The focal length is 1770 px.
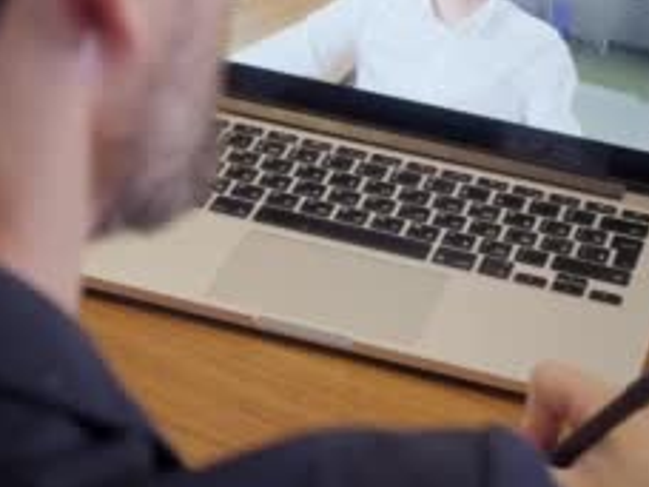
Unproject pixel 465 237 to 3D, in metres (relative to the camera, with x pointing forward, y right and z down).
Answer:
(1.12, 0.09, 0.00)

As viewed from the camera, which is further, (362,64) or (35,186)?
(362,64)

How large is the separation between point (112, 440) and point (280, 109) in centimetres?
67

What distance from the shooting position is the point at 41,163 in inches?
23.5

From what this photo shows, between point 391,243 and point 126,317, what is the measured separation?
0.18m

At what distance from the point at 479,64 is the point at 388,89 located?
6cm

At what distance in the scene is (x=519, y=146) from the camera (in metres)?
1.18

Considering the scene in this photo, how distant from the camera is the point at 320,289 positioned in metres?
1.06

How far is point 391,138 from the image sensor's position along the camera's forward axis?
120cm

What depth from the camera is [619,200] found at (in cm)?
117

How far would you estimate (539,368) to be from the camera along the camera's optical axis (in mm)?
941

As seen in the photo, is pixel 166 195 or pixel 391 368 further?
pixel 391 368

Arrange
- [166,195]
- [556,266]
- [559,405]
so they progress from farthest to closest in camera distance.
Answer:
1. [556,266]
2. [559,405]
3. [166,195]

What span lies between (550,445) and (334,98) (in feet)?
1.16

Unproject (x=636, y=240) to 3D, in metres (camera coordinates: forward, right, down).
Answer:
(1.14, 0.20, 0.00)

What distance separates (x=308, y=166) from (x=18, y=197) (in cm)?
58

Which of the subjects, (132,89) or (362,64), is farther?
(362,64)

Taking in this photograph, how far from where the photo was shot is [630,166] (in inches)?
46.2

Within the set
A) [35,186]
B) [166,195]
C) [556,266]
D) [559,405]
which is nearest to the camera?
[35,186]

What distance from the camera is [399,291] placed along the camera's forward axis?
107 centimetres

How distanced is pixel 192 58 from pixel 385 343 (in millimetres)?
377

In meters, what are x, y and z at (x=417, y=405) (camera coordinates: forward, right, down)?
(1.00, 0.05, 0.09)

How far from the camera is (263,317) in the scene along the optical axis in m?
1.03
